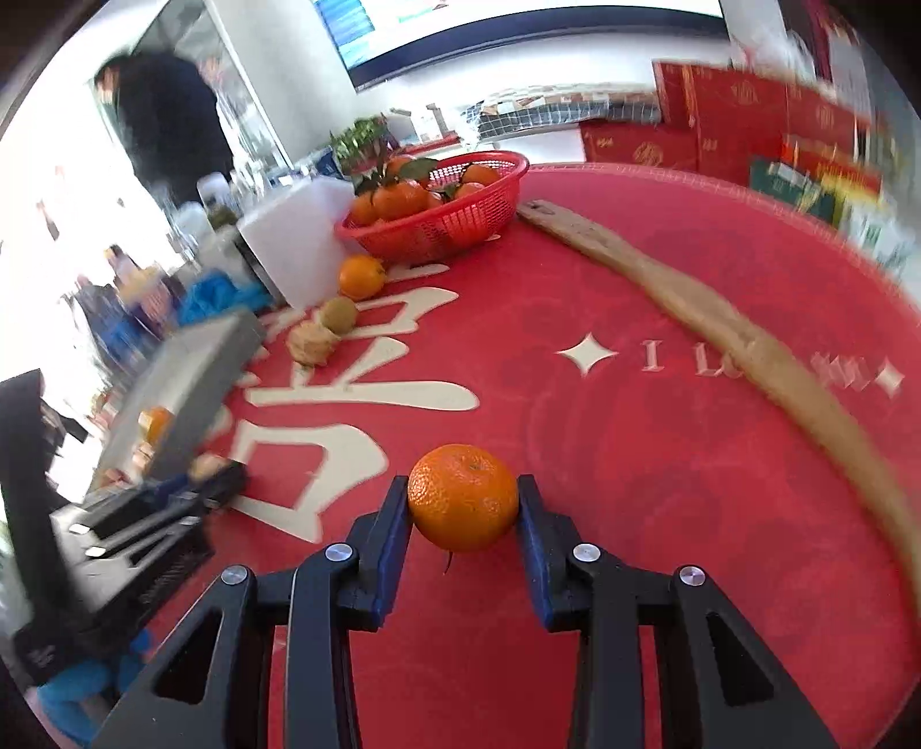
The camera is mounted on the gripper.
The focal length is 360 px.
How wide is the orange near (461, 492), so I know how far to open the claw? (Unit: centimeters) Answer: 3.3 cm.
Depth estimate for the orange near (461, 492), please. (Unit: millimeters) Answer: 100 mm.
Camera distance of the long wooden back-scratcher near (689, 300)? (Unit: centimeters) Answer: 15.3 cm.
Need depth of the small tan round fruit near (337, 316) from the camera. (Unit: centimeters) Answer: 22.2 cm.
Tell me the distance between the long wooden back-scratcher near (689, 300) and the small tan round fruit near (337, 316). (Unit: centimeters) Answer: 21.2 cm.
